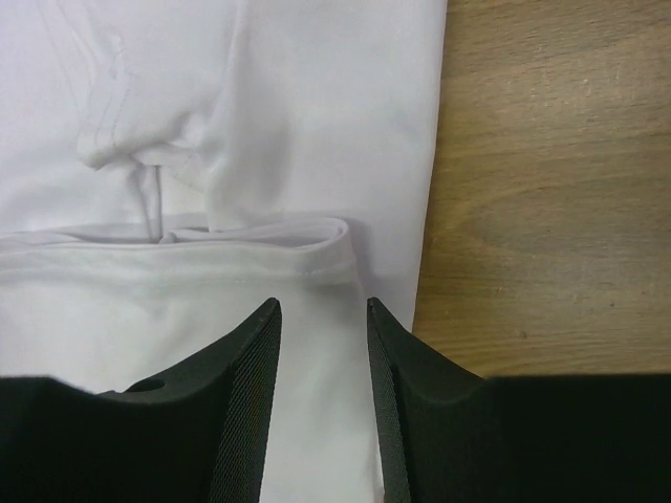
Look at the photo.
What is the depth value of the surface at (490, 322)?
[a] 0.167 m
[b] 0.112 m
a
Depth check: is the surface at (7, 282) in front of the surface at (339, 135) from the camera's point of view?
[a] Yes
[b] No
b
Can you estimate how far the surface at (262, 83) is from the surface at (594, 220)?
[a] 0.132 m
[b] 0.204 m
a
